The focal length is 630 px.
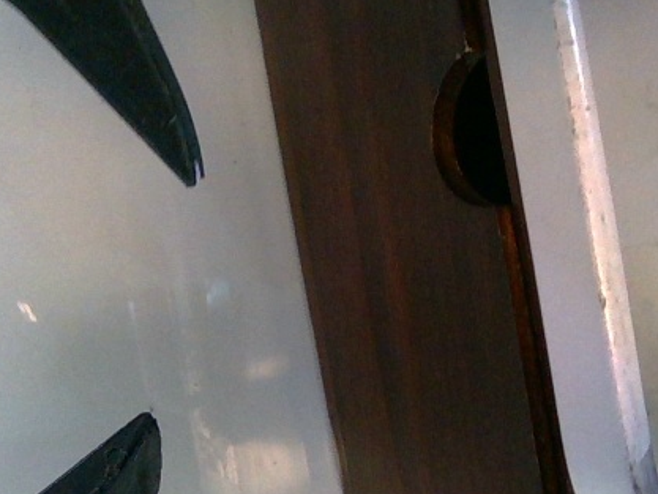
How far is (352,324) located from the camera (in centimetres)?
22.5

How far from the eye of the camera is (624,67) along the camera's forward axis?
116mm

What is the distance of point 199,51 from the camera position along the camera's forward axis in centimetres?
25.4

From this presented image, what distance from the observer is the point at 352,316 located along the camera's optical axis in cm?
22.5

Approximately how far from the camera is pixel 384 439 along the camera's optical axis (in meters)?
0.215

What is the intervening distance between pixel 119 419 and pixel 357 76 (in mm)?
140

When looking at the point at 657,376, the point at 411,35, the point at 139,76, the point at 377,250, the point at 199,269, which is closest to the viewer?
the point at 139,76

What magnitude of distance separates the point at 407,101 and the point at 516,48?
0.074m

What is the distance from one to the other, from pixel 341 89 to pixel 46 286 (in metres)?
0.118

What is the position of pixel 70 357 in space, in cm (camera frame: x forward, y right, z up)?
(21.3, -8.7, -3.7)

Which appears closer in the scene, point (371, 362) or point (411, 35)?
point (411, 35)

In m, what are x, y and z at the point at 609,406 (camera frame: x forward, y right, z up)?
(0.096, 0.045, -0.025)

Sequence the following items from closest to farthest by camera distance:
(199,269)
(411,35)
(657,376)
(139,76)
1. (139,76)
2. (657,376)
3. (411,35)
4. (199,269)

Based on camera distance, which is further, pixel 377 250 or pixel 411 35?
pixel 377 250

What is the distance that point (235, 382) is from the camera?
240 mm

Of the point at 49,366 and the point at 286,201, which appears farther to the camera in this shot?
the point at 286,201

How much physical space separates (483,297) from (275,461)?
126 mm

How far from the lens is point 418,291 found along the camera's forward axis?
0.606 feet

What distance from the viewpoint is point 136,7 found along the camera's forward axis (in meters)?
0.075

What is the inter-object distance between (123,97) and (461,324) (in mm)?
114

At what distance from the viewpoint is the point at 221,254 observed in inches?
9.67

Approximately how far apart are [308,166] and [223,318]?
66mm

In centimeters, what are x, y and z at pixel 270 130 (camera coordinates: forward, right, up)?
(26.6, -2.4, 4.8)
